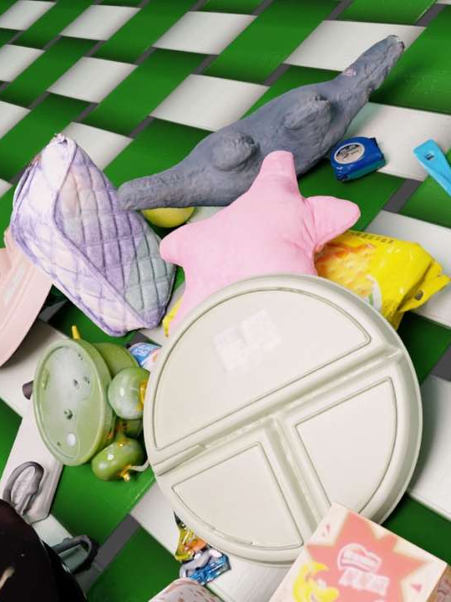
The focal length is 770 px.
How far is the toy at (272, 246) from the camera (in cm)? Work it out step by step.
Opposite edges: (167, 333), (338, 198)
Real span parallel to the image plane ≈ 19.0 cm
Span in the image = √((338 − 167)² + (333 − 198)²) = 218 px
Distance from the camera = focal length × real span / span in the image = 770 × 19.0 / 218 = 67.1 cm
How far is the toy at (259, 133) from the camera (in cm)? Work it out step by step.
Opposite edges: (119, 206), (405, 43)
Real span parallel to the image plane ≈ 36.4 cm
Span in the image = √((405 − 119)² + (206 − 43)²) = 329 px
Distance from the camera = focal length × real span / span in the image = 770 × 36.4 / 329 = 85.2 cm
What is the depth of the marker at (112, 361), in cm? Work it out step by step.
Opposite edges: (21, 387), (133, 357)
Real span parallel to the image plane ≈ 12.4 cm
Span in the image = √((133 − 21)² + (387 − 357)²) = 116 px
Distance from the camera = focal length × real span / span in the image = 770 × 12.4 / 116 = 82.3 cm
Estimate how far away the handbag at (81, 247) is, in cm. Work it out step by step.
Opposite edges: (26, 168), (159, 322)
Real span parallel to the image plane ≈ 21.3 cm
Span in the image = √((159 − 26)² + (322 − 168)²) = 203 px
Distance from the camera = focal length × real span / span in the image = 770 × 21.3 / 203 = 80.8 cm
